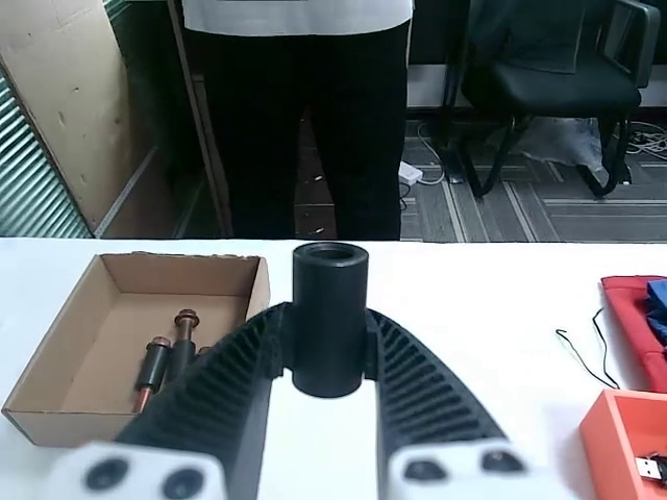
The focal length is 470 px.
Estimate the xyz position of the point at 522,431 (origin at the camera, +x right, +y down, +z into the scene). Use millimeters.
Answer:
(129, 131, 340)

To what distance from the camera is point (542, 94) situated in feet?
4.54

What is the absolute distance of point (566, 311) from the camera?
1.378 ft

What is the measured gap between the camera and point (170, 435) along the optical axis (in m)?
0.09

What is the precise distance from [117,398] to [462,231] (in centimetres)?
126.5

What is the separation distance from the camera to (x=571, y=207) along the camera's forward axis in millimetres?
1553

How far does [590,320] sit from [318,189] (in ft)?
3.09

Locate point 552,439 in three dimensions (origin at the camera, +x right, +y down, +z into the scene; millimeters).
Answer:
(149, 135, 336)

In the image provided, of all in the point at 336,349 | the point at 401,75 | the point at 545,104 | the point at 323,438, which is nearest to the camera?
the point at 336,349

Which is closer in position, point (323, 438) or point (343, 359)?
point (343, 359)

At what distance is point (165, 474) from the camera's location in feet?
0.24

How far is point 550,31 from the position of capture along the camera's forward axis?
1504 mm

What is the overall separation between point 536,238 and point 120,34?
140.7cm

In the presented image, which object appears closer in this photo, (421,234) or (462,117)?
(421,234)

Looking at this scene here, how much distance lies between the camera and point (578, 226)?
1.49 metres

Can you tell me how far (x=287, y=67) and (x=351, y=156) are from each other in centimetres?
20.7

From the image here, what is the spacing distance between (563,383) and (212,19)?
0.72 meters

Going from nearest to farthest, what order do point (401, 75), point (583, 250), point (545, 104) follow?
1. point (583, 250)
2. point (401, 75)
3. point (545, 104)

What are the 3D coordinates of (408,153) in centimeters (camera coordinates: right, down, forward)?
(25.2, -37.6, 182.7)

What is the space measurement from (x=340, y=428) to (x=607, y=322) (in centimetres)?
25.0

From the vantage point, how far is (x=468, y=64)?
160.3cm

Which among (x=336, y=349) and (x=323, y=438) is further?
(x=323, y=438)

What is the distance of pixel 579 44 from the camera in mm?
1551
